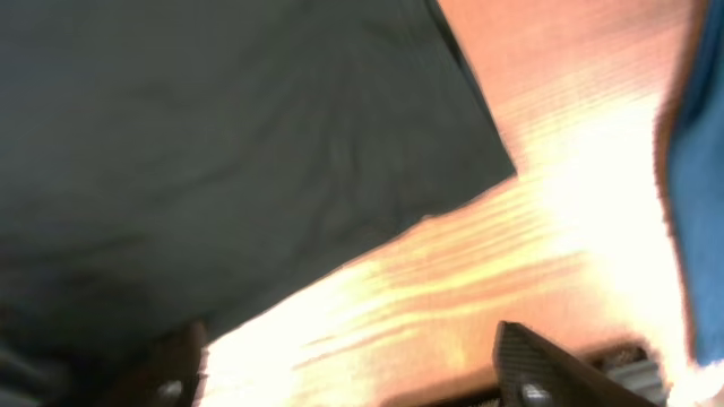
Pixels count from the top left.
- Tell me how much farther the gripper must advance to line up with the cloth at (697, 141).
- 6.4 inches forward.
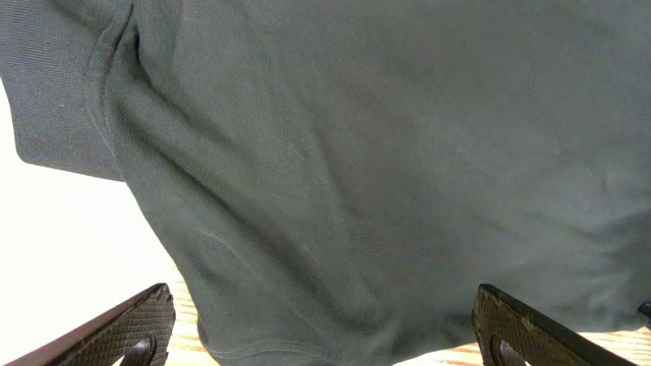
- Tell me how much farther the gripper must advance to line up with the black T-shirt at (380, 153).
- 6.1 inches forward.
